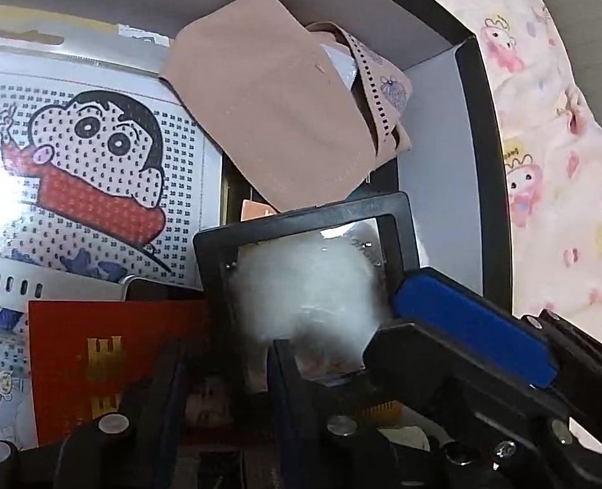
<question>Let me know the depth of pixel (554, 270).</question>
<answer>14.6 inches</answer>
<question>What is the true 3D distance from pixel (157, 278) to pixel (24, 319)?</question>
<answer>1.9 inches</answer>
<question>depth of pixel (316, 194)</question>
<answer>6.6 inches</answer>
<question>Tell me the distance between the camera and pixel (215, 306).</question>
<answer>4.5 inches</answer>
<question>Next: pixel (34, 203) or pixel (183, 33), which is closer to the camera?</question>
<answer>Pixel (34, 203)</answer>
<question>In this image, is pixel (24, 319) over 2 inches away from the camera?</question>
<answer>Yes</answer>
